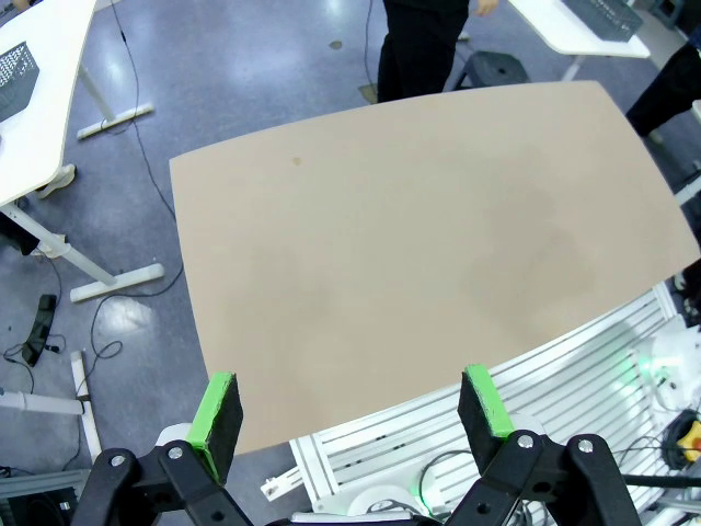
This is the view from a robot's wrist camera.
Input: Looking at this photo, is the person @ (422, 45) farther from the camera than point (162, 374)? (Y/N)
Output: N
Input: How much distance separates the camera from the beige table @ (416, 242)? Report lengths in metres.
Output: 0.73 m
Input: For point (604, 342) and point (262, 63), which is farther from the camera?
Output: point (262, 63)
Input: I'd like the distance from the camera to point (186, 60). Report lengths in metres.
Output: 2.08 m
